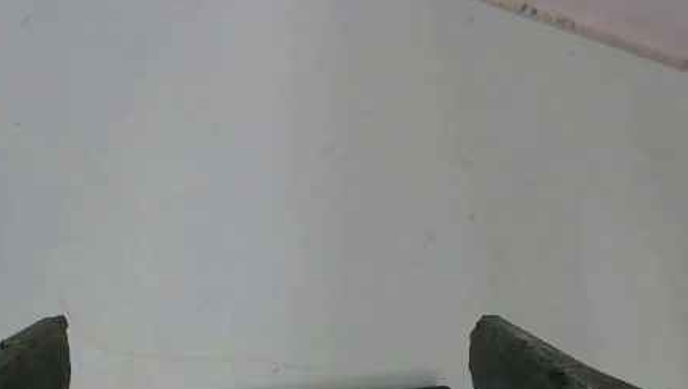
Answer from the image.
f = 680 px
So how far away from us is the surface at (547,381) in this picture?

~11.0 cm.

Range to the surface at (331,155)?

~52.5 cm.

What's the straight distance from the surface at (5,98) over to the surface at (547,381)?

~42.4 cm.

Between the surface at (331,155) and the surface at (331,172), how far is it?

~1.6 cm.

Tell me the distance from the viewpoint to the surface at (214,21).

~54.2 cm.

